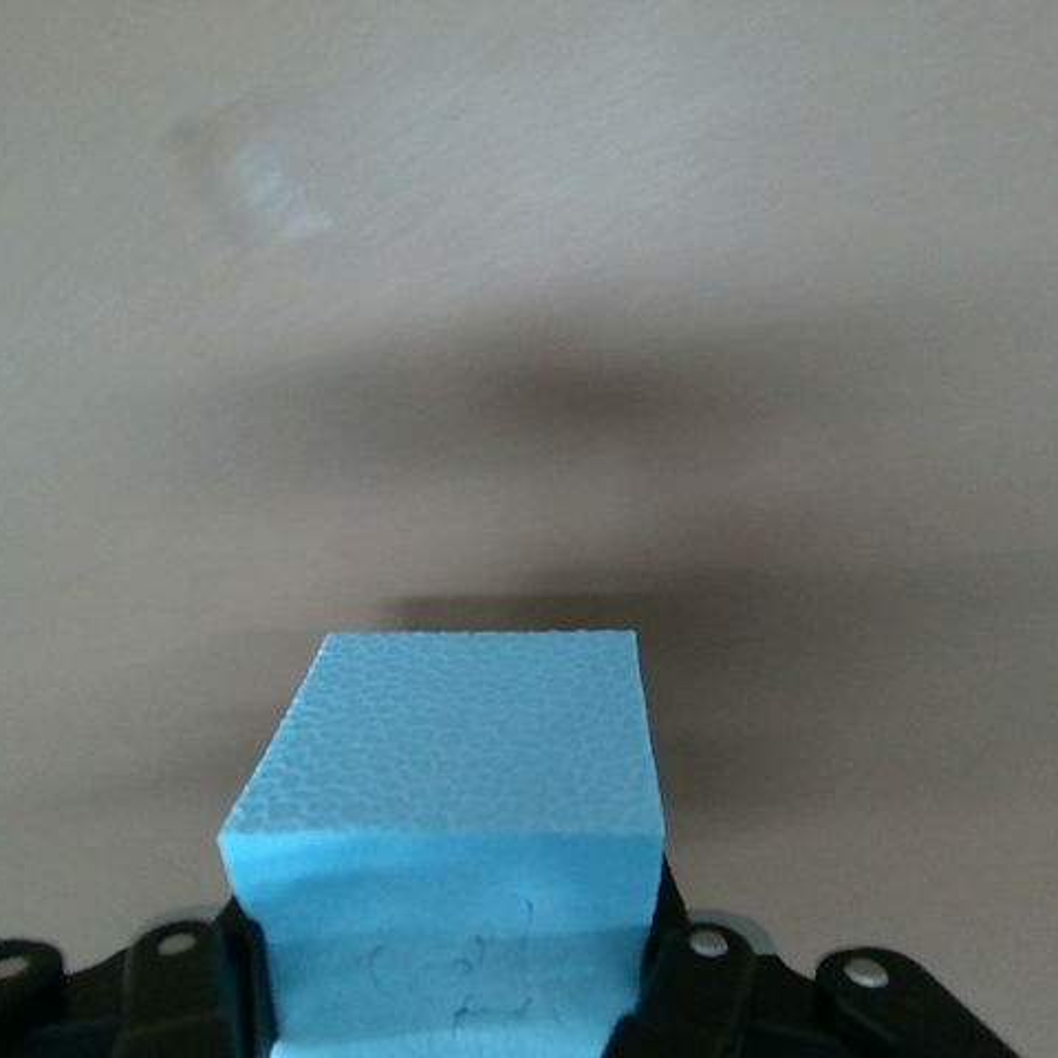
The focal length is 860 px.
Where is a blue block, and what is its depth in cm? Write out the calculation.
Position in the image: (441, 838)
Edge pixels: (221, 845), (662, 845)
Apparent size = 662 − 221 = 441 px
True size ≈ 5.9 cm
Depth = focal length × true size / apparent size = 860 × 5.9 / 441 = 11.5 cm
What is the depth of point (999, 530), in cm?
18.3
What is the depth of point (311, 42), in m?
0.16
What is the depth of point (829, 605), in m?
0.19
